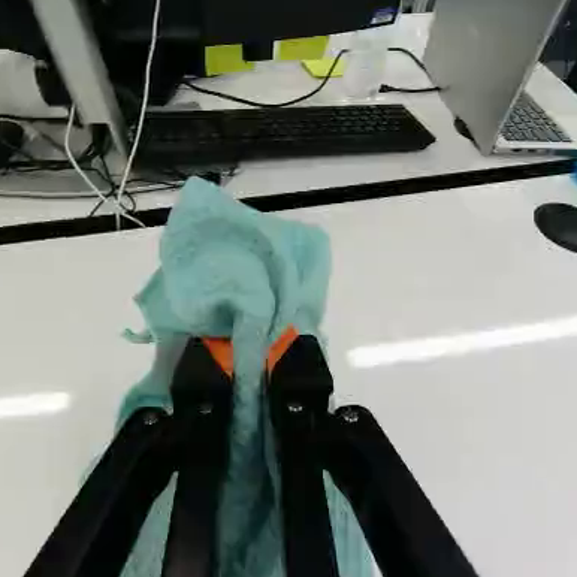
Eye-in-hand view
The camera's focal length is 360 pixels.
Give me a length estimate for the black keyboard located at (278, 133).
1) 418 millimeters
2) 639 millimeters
1
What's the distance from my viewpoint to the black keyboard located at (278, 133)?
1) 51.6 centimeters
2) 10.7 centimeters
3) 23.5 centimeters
1
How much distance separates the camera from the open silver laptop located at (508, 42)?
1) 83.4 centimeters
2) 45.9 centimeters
2
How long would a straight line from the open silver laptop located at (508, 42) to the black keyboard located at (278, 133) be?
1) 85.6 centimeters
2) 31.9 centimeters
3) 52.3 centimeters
2
